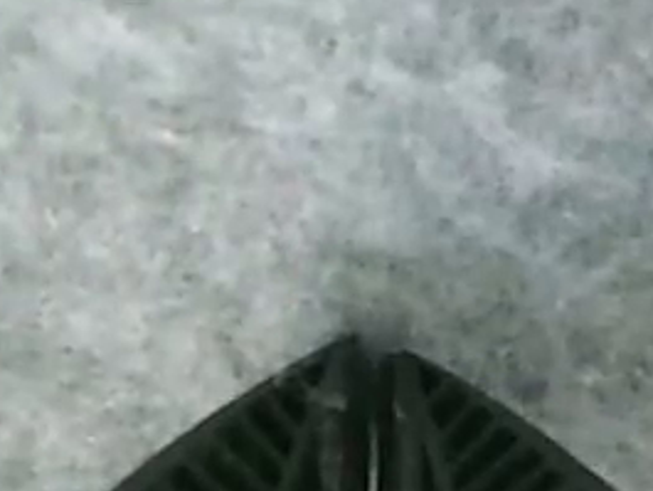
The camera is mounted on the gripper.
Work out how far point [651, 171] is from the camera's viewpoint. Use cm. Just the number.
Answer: 11.1
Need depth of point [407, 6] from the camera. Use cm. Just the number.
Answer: 10.7
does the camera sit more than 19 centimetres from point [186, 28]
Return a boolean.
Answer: False
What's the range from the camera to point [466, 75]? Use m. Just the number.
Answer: 0.109
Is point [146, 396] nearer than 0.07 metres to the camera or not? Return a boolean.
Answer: False
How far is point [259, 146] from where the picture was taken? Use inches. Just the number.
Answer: 4.4
